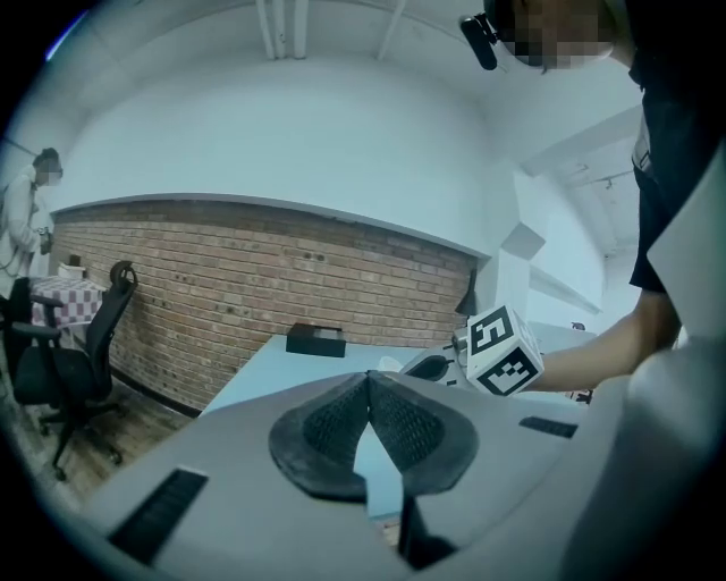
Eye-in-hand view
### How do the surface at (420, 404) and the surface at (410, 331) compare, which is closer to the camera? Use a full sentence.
For the surface at (420, 404) versus the surface at (410, 331), closer to the camera is the surface at (420, 404).

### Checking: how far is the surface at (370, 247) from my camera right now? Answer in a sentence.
The distance from the camera to the surface at (370, 247) comes out to 37.5 in.

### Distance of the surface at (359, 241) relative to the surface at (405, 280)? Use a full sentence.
A string stretched from the surface at (405, 280) to the surface at (359, 241) would measure 14.1 in.

